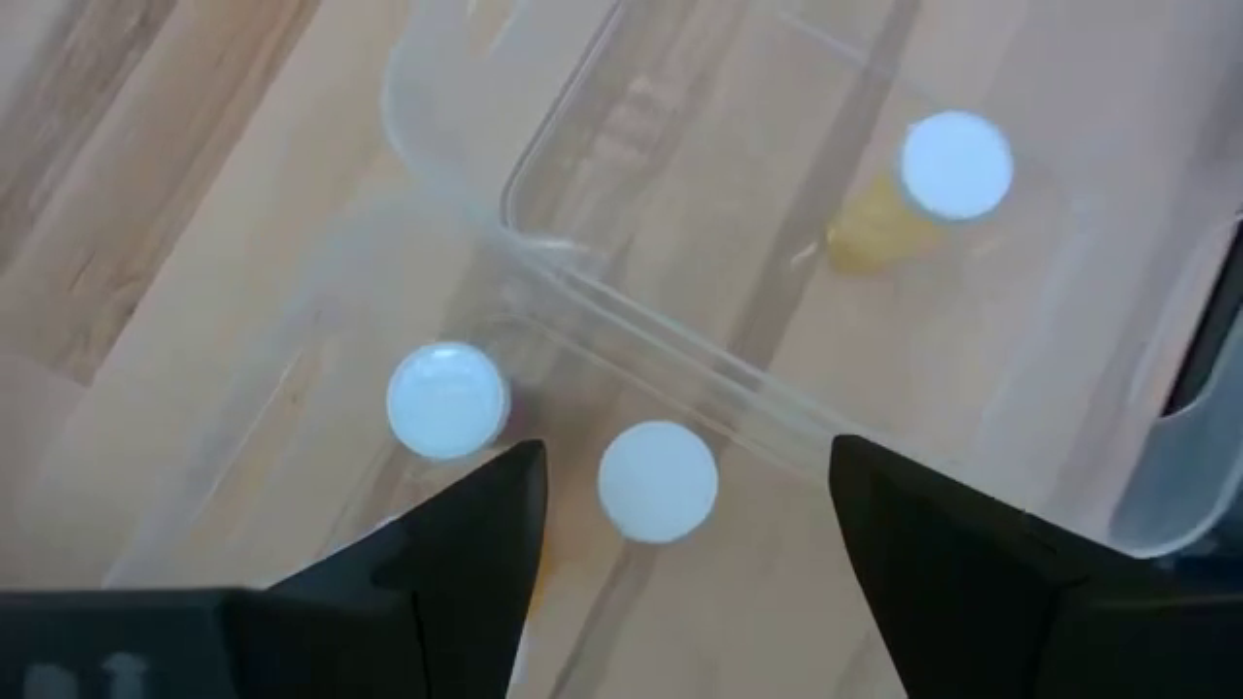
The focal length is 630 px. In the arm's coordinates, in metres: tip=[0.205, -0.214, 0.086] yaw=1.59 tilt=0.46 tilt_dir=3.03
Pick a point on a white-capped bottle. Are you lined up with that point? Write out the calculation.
White-capped bottle: pixel (657, 482)
Spot straight below the gripper: (664, 457)
Offset right in the image ≈ -0.001 m
Offset up in the image ≈ -0.005 m
Image right, in the arm's axes = (cos(yaw), sin(yaw)) = (cos(1.59), sin(1.59)) = (-0.019, 1.000)
Image up, in the arm's axes = (-sin(yaw), cos(yaw)) = (-1.000, -0.019)
Move = offset right × image right + offset up × image up = -0.001 × (-0.019, 1.000) + (-0.005) × (-1.000, -0.019) = (0.005, -0.001) m
Target = tip + move = (0.205, -0.214) + (0.005, -0.001) = (0.210, -0.215) m
Distance to move = √(0.005² + (-0.001)²) = 0.005 m
Lined up (within 0.02 m)? 0.005 < 0.02, so yes
